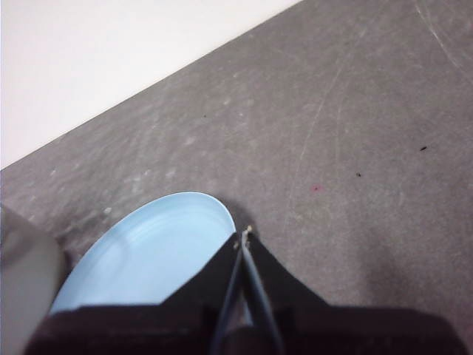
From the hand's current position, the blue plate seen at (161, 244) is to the left.
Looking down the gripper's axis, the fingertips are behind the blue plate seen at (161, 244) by 0.175 meters.
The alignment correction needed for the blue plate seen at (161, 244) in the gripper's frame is 0.082 meters to the left and 0.114 meters down.
